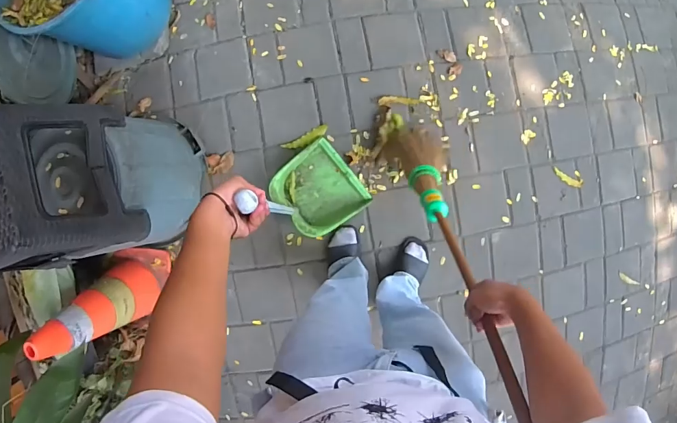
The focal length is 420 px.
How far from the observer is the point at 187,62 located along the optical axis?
1428 millimetres

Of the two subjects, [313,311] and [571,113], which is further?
[571,113]

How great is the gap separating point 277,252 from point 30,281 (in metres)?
0.852

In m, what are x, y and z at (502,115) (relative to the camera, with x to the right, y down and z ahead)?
(0.603, -0.345, 1.429)

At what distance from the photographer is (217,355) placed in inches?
16.26

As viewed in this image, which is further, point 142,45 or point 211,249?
point 142,45

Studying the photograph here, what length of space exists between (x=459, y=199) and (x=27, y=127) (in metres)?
1.318

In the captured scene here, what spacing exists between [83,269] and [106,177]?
852mm

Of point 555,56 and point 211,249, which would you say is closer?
point 211,249

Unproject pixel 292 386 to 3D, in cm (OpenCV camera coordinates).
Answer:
(-5.9, 23.2, 52.2)

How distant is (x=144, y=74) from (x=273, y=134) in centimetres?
57.1

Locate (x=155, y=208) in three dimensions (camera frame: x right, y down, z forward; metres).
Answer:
(-0.494, -0.006, 1.067)

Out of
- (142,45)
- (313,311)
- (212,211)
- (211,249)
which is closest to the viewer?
(211,249)

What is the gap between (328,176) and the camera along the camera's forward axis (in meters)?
1.441

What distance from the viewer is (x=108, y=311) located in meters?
1.138

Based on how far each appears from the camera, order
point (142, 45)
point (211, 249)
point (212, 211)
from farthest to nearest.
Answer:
point (142, 45)
point (212, 211)
point (211, 249)

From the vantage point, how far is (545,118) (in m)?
1.432

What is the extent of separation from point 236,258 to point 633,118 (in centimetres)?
170.6

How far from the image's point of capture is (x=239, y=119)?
1435 millimetres

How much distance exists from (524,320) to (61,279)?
124.8 centimetres

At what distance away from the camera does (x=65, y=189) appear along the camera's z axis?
0.918 meters

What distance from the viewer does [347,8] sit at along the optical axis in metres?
1.398

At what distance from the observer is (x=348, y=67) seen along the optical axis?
4.655 ft
